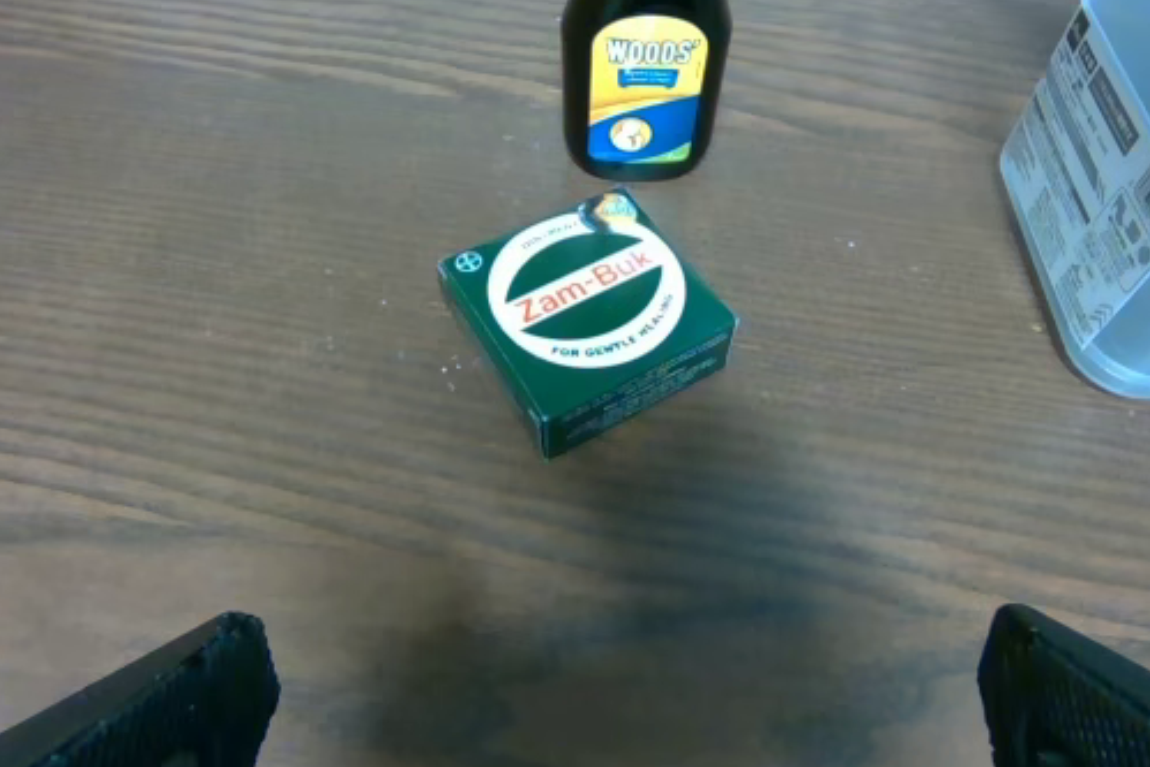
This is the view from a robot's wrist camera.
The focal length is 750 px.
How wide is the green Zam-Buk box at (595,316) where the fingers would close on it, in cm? 6.3 centimeters
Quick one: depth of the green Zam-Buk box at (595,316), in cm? 21.0 centimeters
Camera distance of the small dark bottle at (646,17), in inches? 8.6 inches
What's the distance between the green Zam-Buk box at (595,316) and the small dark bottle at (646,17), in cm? 9.1 centimeters
